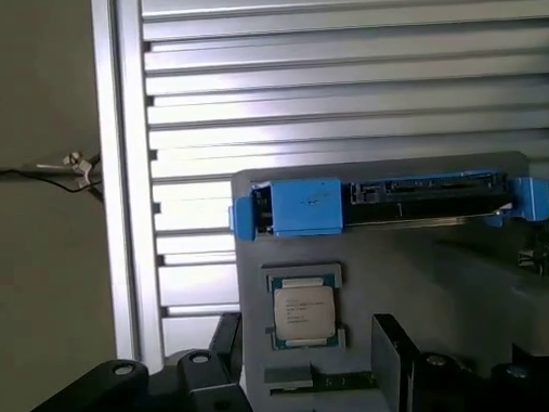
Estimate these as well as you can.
Q1. What's farther from the viewpoint: pixel (382, 196) or the cpu at (305, 310)?
A. the cpu at (305, 310)
B. pixel (382, 196)
A1. A

Q2. What's farther from the viewpoint: pixel (526, 297) or pixel (344, 151)?
A. pixel (526, 297)
B. pixel (344, 151)
A2. B

Q3. What's farther from the viewpoint: pixel (21, 36) or pixel (109, 220)?
A. pixel (21, 36)
B. pixel (109, 220)
A3. A

Q4. Measure how far the cpu at (305, 310) and pixel (485, 35) are from each other.
A. 5.8 inches
B. 9.2 inches
C. 3.6 inches
A4. B

Q5. I want to know how far pixel (146, 47) is from the camera.
A. 12.2 inches
B. 23.2 inches
C. 6.4 inches
D. 3.3 inches
A5. A

Q6. Let me know the depth of pixel (485, 35).
A. 17.3 inches
B. 11.9 inches
A6. B

Q7. Measure how far pixel (21, 36) and pixel (526, 297) are from each other.
A. 90.9 inches
B. 51.6 inches
C. 160.2 inches
D. 282.2 inches
A7. B

